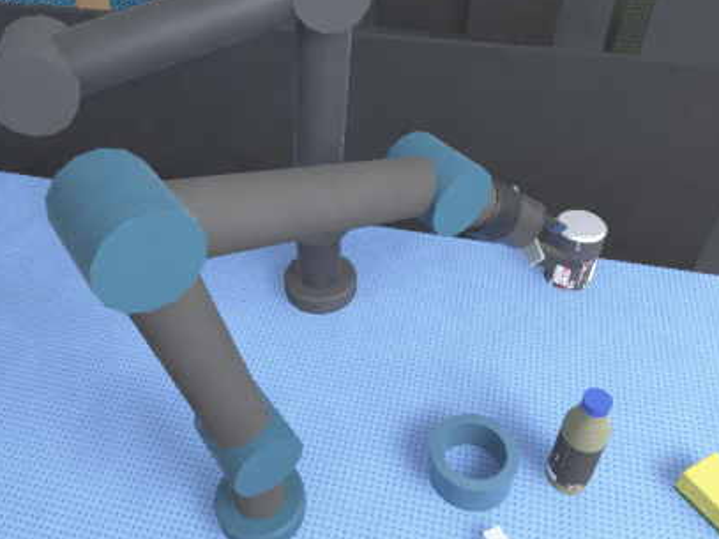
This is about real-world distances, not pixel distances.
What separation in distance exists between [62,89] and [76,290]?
0.501 meters

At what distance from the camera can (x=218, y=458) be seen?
65.8cm

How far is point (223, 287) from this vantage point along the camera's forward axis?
106.3 centimetres

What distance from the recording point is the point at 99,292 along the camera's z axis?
412 mm

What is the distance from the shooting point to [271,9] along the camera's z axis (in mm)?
693

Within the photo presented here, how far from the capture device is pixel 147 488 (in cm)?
80.9

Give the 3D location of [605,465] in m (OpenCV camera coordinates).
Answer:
(0.301, 0.241, 0.840)

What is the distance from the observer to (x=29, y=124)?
649mm

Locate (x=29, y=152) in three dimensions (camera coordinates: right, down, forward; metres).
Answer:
(-0.758, -0.267, 1.492)

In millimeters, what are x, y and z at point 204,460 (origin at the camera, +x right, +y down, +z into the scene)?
(-197, 241, 838)

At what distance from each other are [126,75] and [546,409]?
661 mm

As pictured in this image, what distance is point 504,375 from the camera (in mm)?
940

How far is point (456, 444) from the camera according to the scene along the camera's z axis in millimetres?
855

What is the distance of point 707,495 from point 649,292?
14.38 inches

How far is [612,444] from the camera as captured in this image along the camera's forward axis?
2.829ft

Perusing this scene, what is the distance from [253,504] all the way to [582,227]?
613mm
